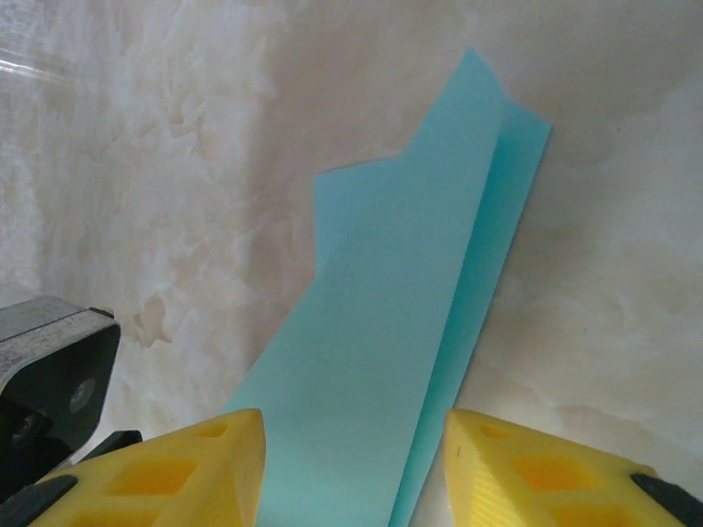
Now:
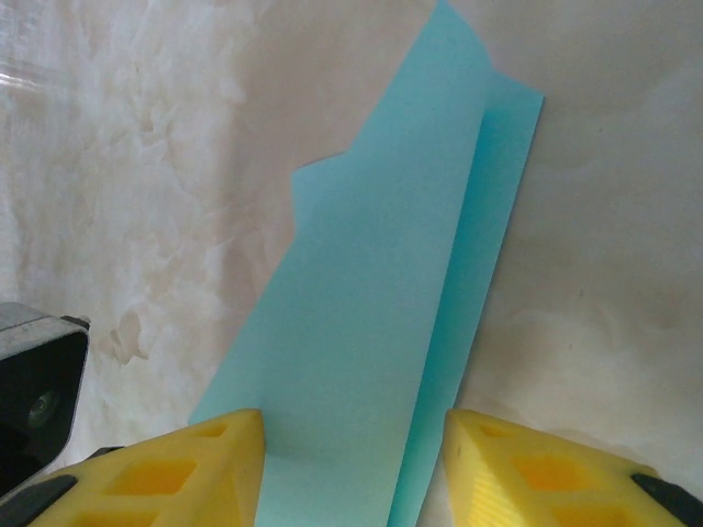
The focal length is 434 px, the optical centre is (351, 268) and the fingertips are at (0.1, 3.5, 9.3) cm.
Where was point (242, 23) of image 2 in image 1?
[275, 23]
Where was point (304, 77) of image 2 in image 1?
[336, 75]
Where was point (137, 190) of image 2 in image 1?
[166, 180]
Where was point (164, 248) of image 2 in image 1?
[191, 236]
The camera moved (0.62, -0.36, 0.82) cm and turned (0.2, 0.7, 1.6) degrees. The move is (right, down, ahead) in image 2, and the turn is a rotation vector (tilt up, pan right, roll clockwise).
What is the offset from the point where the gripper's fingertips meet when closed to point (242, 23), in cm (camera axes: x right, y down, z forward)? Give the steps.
Match in image 1: (275, 23)
Lens distortion: small
Corrected for the turn = (275, 23) rotated by (-0.2, -0.7, -1.6) degrees = (263, 27)
Disparity in x = 263 − 242 = 21 px
Pixels from centre = 263 − 351 = -88 px
Depth = (focal length × move right − pixels from centre × move ahead) / disparity = (434 × 0.62 − (-88) × 0.82) / 21 = (269.08 − (-72.16)) / 21 = 341.24 / 21 = 16.2 cm
Right of the camera ≈ -4.1 cm
Down from the camera ≈ -9.3 cm
From the fingertips = (right, down, depth) − fingertips = (-4.1, -9.3, 16.2) − (0.1, 3.5, 9.3) = (-4.2, -12.8, 6.9) cm
Between the fingers? no
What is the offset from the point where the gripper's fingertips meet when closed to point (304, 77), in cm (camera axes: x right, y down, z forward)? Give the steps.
Match in image 1: (336, 75)
Lens distortion: small
Corrected for the turn = (336, 75) rotated by (-0.2, -0.7, -1.6) degrees = (325, 77)
Disparity in x = 325 − 304 = 21 px
Pixels from centre = 325 − 351 = -26 px
Depth = (focal length × move right − pixels from centre × move ahead) / disparity = (434 × 0.62 − (-26) × 0.82) / 21 = (269.08 − (-21.32)) / 21 = 290.4 / 21 = 13.8 cm
Right of the camera = (x − centre x) × depth / focal length = (304 − 351) × 13.8 / 434 = -1.5 cm
Down from the camera = (y − centre y) × depth / focal length = (77 − 268) × 13.8 / 434 = -6.1 cm
From the fingertips = (right, down, depth) − fingertips = (-1.5, -6.1, 13.8) − (0.1, 3.5, 9.3) = (-1.6, -9.6, 4.5) cm
Between the fingers? no
